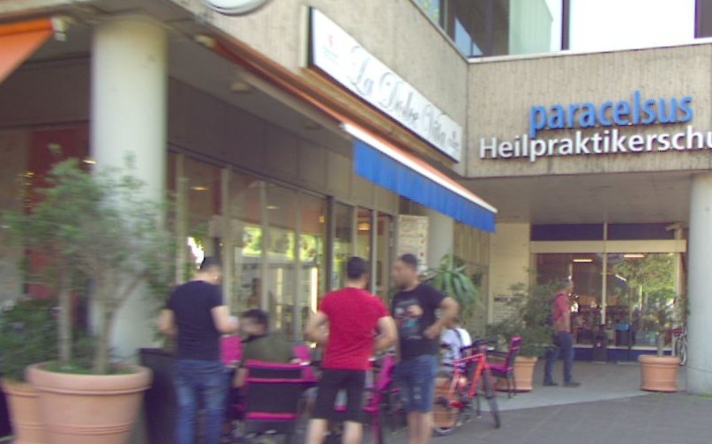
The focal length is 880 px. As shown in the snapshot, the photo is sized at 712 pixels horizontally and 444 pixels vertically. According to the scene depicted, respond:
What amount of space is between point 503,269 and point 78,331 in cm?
1705

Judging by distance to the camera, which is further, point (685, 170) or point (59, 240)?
point (685, 170)

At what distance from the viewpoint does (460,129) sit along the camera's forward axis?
14456mm

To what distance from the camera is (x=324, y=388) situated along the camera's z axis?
267 inches

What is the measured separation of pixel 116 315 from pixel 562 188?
11.9m

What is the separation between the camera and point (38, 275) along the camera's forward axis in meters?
7.09

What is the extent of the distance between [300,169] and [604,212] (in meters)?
11.7

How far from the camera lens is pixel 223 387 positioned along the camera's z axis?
6685mm

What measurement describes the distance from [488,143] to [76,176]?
10.2m

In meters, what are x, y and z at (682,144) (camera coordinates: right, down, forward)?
(5.19, -1.16, 14.27)

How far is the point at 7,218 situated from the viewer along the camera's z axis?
6564 mm

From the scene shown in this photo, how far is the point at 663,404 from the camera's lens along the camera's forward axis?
12.2 metres

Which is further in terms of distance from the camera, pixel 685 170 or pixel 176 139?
pixel 685 170

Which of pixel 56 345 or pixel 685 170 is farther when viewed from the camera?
pixel 685 170

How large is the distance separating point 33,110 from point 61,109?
363 millimetres

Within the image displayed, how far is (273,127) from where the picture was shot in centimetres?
1136

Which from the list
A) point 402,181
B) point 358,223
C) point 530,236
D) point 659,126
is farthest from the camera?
point 530,236

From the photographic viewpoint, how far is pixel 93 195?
6.60m

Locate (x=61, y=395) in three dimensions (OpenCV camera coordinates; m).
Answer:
(-2.14, 1.21, 6.22)

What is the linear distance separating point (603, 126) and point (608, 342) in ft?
27.6

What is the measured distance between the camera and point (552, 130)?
15013 millimetres

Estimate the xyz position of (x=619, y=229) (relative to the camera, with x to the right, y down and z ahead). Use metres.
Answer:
(6.68, 0.22, 22.47)

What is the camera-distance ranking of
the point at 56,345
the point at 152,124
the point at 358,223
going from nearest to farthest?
the point at 56,345 < the point at 152,124 < the point at 358,223
